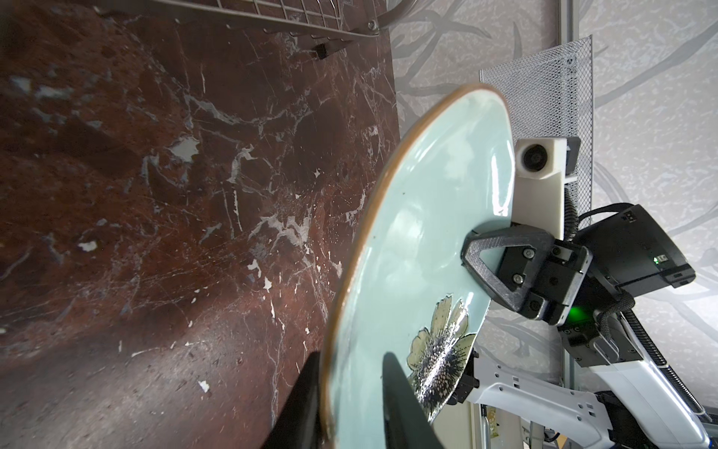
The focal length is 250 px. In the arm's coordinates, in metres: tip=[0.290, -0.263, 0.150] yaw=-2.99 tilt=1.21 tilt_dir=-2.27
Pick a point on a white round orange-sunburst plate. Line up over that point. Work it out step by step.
White round orange-sunburst plate: pixel (445, 186)
Going straight down, the gripper lands at: (152, 334)
Offset right in the image ≈ 0.040 m
Offset up in the image ≈ 0.074 m
Image right, in the arm's axes = (cos(yaw), sin(yaw)) = (cos(-2.99), sin(-2.99)) = (-0.989, -0.151)
Image up, in the arm's axes = (-sin(yaw), cos(yaw)) = (0.151, -0.989)
Move = offset right × image right + offset up × image up = 0.040 × (-0.989, -0.151) + 0.074 × (0.151, -0.989) = (-0.028, -0.079) m
Target = tip + move = (0.290, -0.263) + (-0.028, -0.079) = (0.262, -0.342) m
Length of the move = √((-0.028)² + (-0.079)²) = 0.084 m
Already lined up (within 0.02 m)? 0.084 ≥ 0.02, so no
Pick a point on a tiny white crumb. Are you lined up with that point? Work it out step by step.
Tiny white crumb: pixel (88, 247)
Going straight down, the gripper lands at: (152, 334)
Offset right in the image ≈ -0.036 m
Offset up in the image ≈ 0.046 m
Image right, in the arm's axes = (cos(yaw), sin(yaw)) = (cos(-2.99), sin(-2.99)) = (-0.989, -0.151)
Image up, in the arm's axes = (-sin(yaw), cos(yaw)) = (0.151, -0.989)
Move = offset right × image right + offset up × image up = -0.036 × (-0.989, -0.151) + 0.046 × (0.151, -0.989) = (0.043, -0.040) m
Target = tip + move = (0.290, -0.263) + (0.043, -0.040) = (0.333, -0.303) m
Length of the move = √(0.043² + (-0.040)²) = 0.059 m
Lined up (within 0.02 m)? 0.059 ≥ 0.02, so no
